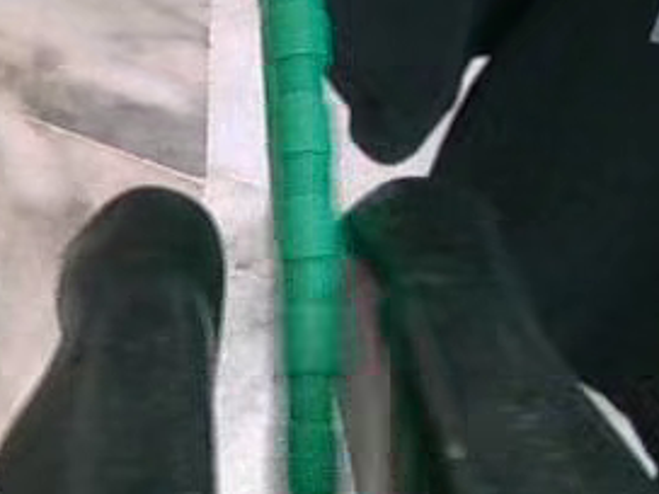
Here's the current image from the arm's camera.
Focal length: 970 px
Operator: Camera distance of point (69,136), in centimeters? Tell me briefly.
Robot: Measured from the camera, point (69,136) is 90.0 centimeters away.
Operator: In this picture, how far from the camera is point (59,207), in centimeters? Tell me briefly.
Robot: The camera is separated from point (59,207) by 86.8 centimeters.
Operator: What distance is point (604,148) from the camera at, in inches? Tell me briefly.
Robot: Point (604,148) has a depth from the camera of 16.0 inches.
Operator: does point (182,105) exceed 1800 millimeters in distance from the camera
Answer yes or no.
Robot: No
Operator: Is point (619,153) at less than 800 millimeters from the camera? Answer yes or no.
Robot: Yes
